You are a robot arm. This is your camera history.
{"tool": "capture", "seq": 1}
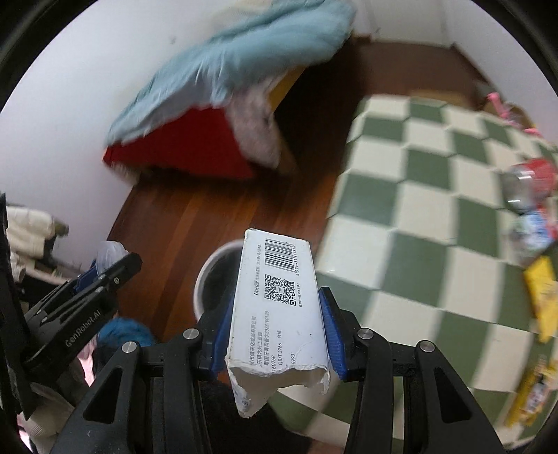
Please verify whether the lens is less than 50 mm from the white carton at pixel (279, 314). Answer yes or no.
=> No.
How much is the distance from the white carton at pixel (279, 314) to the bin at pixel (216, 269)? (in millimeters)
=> 498 mm.
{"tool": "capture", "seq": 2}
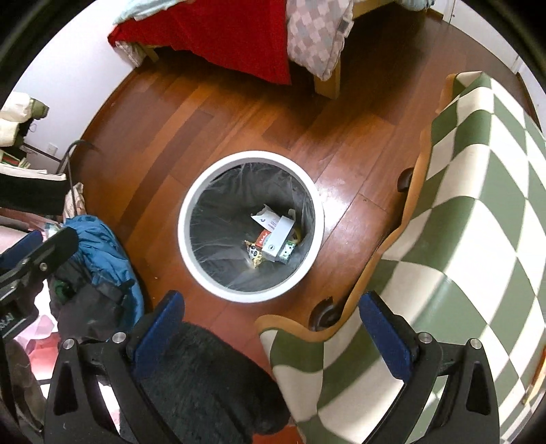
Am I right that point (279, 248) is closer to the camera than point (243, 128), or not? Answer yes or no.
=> Yes.
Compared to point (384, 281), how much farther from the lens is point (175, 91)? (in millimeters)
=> 615 mm.
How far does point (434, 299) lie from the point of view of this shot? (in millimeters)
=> 116 mm.
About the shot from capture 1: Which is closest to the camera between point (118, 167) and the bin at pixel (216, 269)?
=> The bin at pixel (216, 269).
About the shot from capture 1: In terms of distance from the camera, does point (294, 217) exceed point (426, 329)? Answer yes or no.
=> Yes.
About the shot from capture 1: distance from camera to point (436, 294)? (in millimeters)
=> 180 mm.
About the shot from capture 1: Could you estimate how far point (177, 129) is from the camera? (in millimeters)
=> 751 mm.
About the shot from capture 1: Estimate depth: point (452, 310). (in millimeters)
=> 164 mm.
